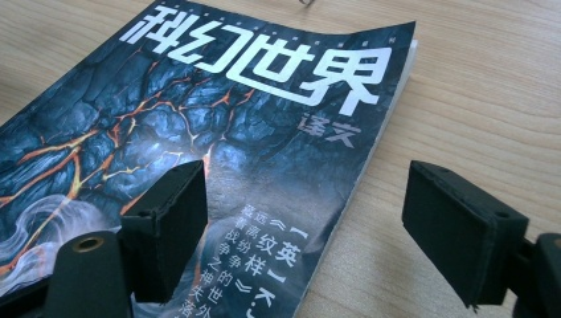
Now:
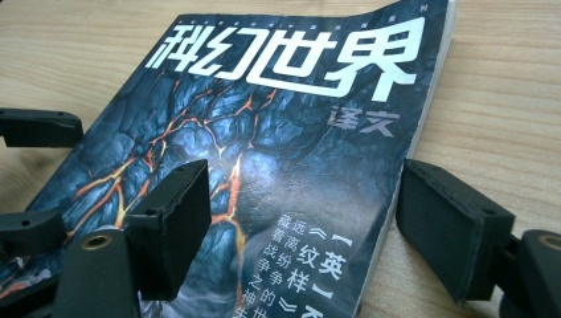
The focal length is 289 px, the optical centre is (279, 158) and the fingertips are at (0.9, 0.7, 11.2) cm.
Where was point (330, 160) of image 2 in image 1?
[296, 161]
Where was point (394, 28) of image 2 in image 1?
[366, 52]
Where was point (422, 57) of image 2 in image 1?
[385, 82]
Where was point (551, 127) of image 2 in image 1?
[469, 162]
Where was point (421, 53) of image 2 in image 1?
[385, 79]
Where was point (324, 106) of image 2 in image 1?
[296, 112]
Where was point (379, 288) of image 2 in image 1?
[323, 277]
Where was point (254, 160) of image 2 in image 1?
[225, 152]
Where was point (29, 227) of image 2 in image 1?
out of view
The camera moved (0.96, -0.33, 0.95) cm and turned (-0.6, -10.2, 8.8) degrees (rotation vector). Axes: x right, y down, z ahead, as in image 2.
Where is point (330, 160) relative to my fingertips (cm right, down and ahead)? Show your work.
Match in image 1: (296, 161)
Lens distortion: small
Without the rotation = (296, 161) rotated by (0.6, 10.2, -8.8) degrees = (349, 151)
Shift in x = 349 - 330 = 19 px
Pixels from centre = 349 - 279 = 70 px
Depth = (focal length * move right - pixels from centre * move ahead) / shift = (289 * 0.96 - 70 * 0.95) / 19 = (277.44 - 66.5) / 19 = 210.94 / 19 = 11.1 cm
Right of the camera = (x - centre x) * depth / focal length = (330 - 279) * 11.1 / 289 = 2.0 cm
Down from the camera = (y - centre y) * depth / focal length = (160 - 158) * 11.1 / 289 = 0.1 cm
Offset = (right, down, depth) - fingertips = (2.0, 0.1, 11.1) - (0.9, 0.7, 11.2) = (1.1, -0.6, -0.1) cm
Between the fingers? yes
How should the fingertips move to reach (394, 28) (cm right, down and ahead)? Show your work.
Match in image 1: (366, 52)
Lens distortion: small, but there's too little parallax to triangulate reliably
Estimated depth ≈ 12.5 cm
Right of the camera = (x - centre x) * depth / focal length = (394 - 279) * 12.5 / 289 = 5.0 cm
Down from the camera = (y - centre y) * depth / focal length = (28 - 158) * 12.5 / 289 = -5.6 cm
Offset = (right, down, depth) - fingertips = (5.0, -5.6, 12.5) - (0.9, 0.7, 11.2) = (4.1, -6.3, 1.3) cm
Between the fingers? no
